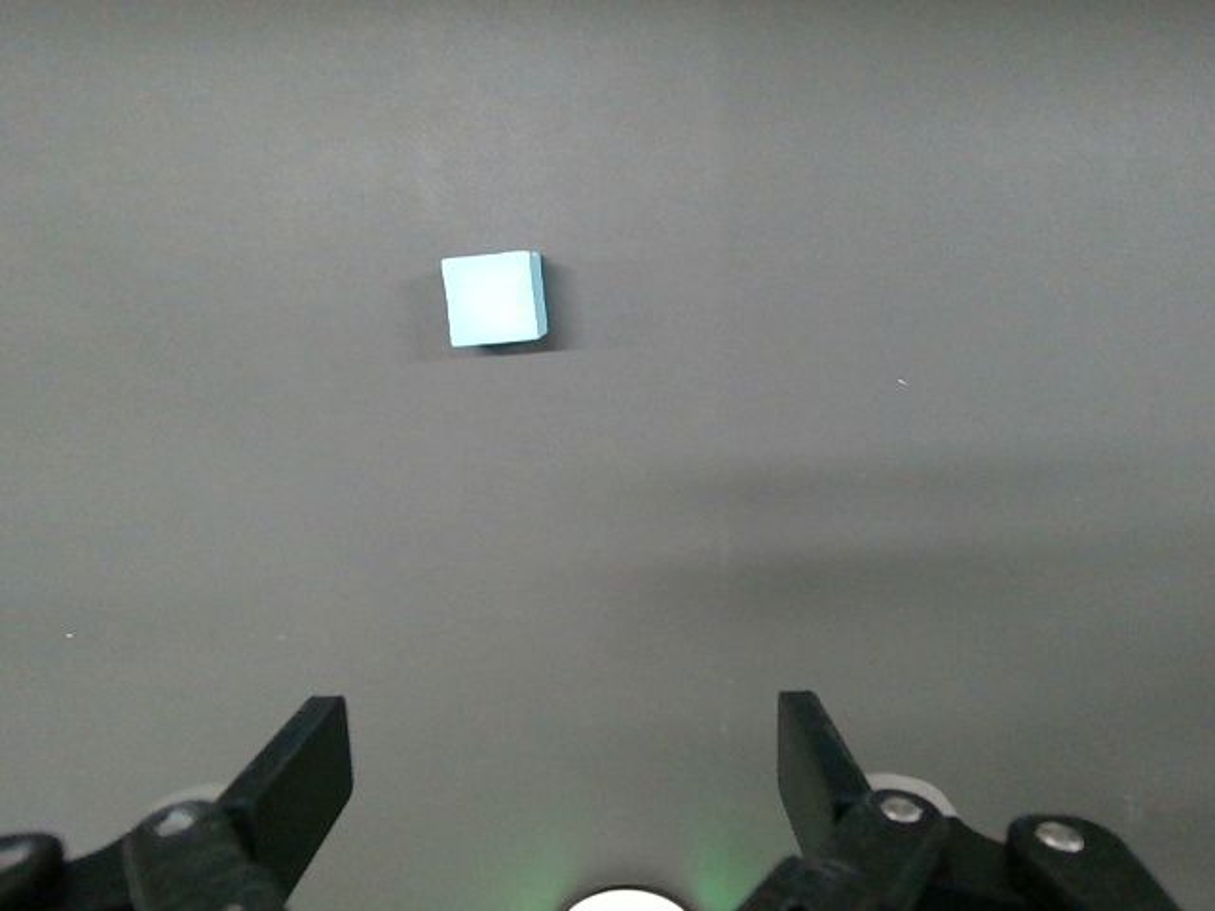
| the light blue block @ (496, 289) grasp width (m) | 0.063 |
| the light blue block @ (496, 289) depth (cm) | 49.8 |
